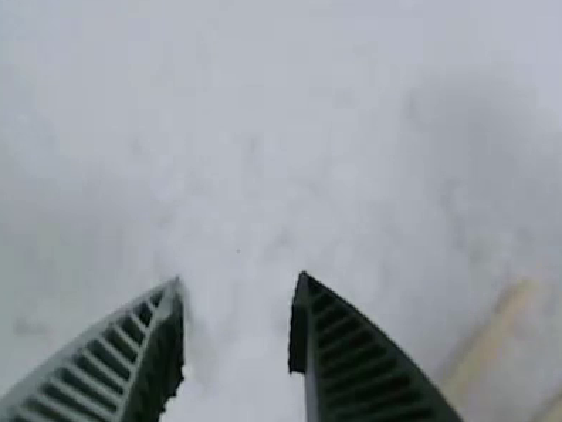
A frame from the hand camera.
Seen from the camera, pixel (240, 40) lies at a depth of 0.224 m.
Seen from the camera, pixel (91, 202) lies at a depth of 0.207 m.
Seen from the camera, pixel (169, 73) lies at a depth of 0.220 m.
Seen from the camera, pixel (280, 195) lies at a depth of 0.213 m.
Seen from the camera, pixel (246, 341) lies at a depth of 0.202 m.
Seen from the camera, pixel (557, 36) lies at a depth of 0.233 m.
